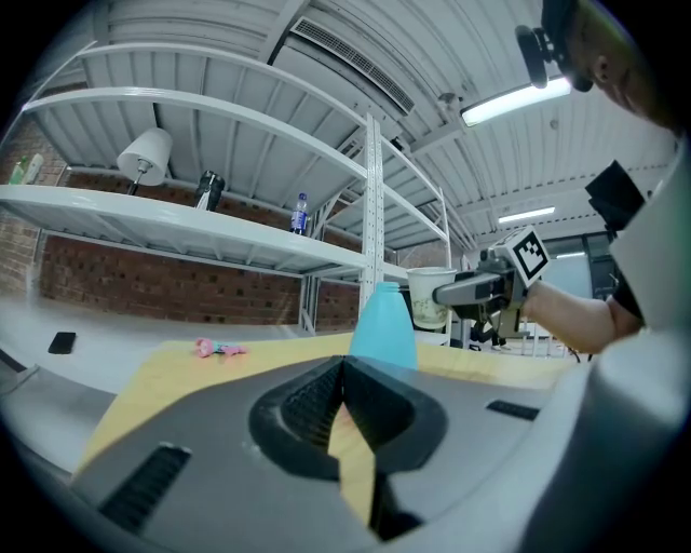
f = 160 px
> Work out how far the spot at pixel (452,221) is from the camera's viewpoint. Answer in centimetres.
Looks like 282.6 centimetres.
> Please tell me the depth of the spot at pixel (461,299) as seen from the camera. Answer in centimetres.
I'd estimate 18.8 centimetres.
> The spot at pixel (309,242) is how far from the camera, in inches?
18.8 inches.
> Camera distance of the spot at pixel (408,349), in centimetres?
Its depth is about 14.8 centimetres.
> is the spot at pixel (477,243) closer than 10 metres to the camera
yes
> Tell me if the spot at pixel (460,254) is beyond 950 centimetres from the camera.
no
